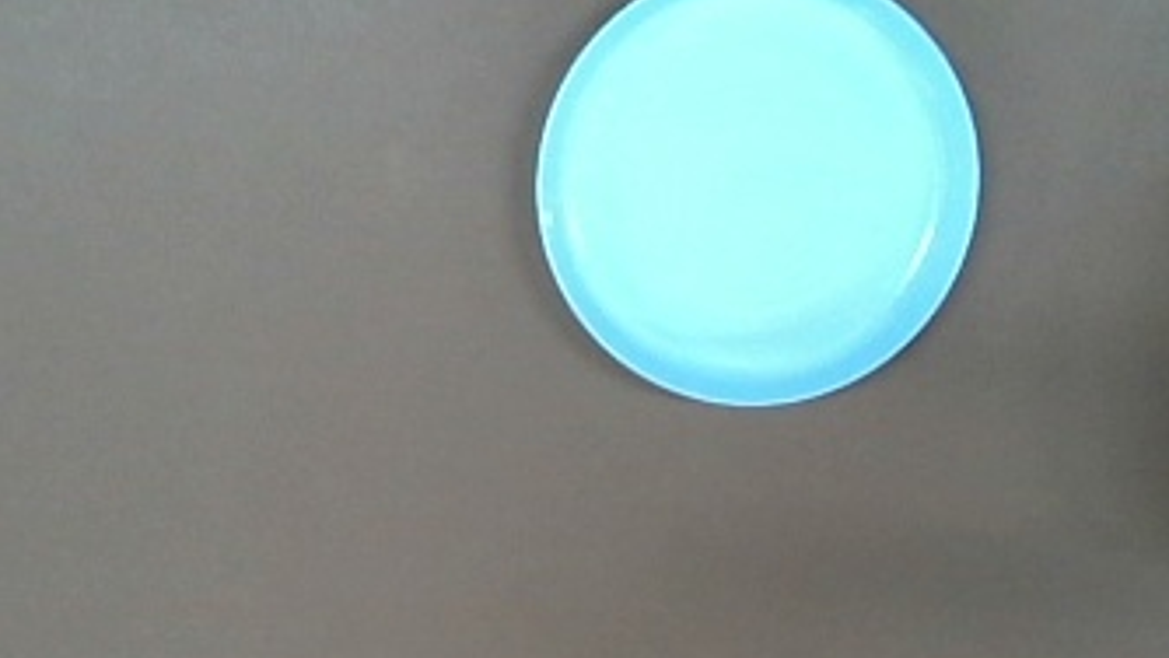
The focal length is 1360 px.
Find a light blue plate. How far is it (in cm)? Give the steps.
Pixel: (761, 131)
Edge pixels: (540, 182), (978, 182)
Apparent size = 978 - 540 = 438 px
Real size: about 18.4 cm
Distance = focal length * real size / apparent size = 1360 * 18.4 / 438 = 57.1 cm
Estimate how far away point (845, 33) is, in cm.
56.2
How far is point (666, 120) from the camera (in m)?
0.575
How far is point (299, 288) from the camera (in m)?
0.603
